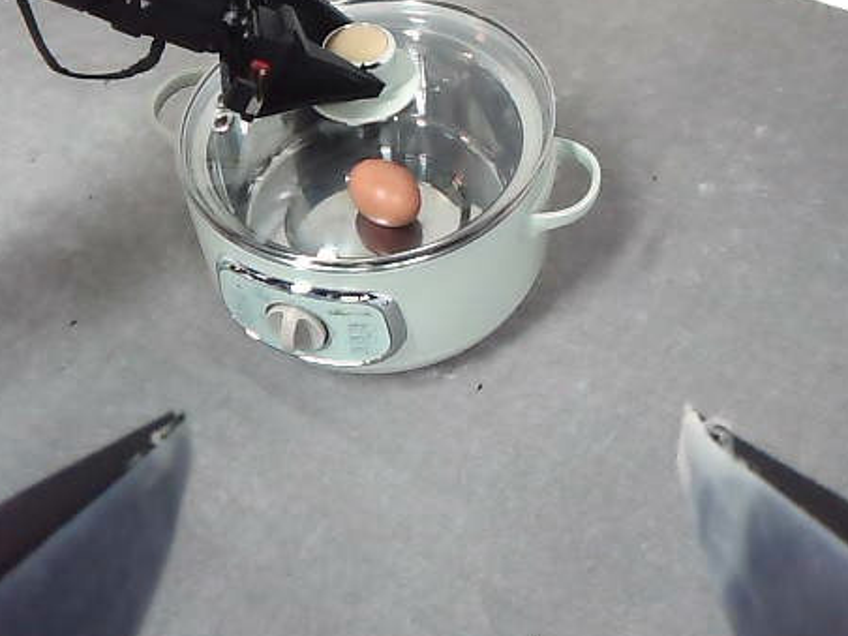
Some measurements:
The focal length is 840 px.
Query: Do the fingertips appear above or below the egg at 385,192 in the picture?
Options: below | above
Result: below
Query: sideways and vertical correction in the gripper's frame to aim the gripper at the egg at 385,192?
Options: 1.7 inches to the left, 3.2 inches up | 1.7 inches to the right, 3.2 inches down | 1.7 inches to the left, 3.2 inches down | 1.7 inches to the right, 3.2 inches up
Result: 1.7 inches to the left, 3.2 inches down
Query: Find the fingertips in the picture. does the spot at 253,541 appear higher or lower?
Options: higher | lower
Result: lower
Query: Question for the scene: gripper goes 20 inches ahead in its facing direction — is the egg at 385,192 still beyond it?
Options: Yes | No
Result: No
